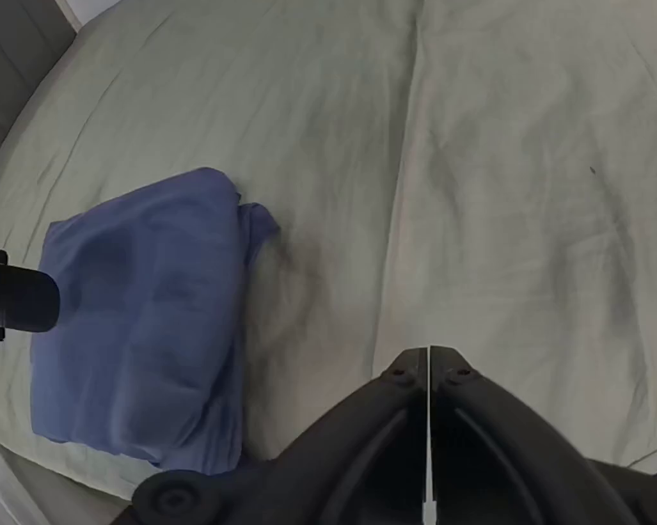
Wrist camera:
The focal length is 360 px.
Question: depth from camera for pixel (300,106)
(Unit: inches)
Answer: 11.8 in

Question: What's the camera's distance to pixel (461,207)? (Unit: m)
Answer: 0.212 m

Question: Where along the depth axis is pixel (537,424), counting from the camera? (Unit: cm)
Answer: 6.4 cm

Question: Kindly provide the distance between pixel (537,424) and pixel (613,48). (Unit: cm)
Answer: 35.0 cm

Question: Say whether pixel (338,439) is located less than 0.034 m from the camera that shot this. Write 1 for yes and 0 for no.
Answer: 0

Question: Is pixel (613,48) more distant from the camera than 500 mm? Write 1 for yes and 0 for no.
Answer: 0

